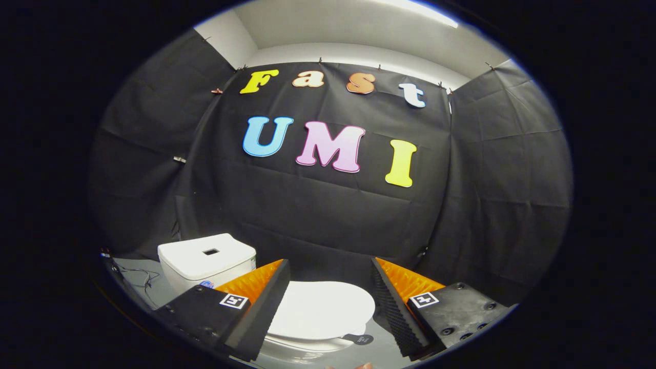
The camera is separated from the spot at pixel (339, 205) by 91 centimetres.
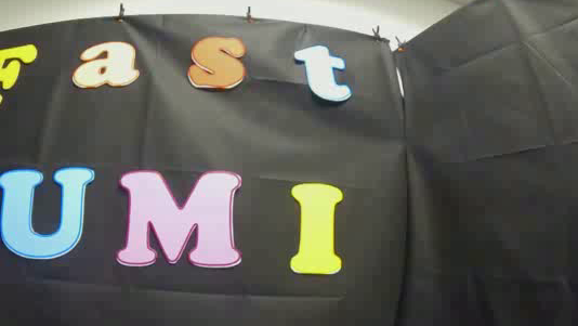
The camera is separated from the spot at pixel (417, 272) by 109 centimetres.
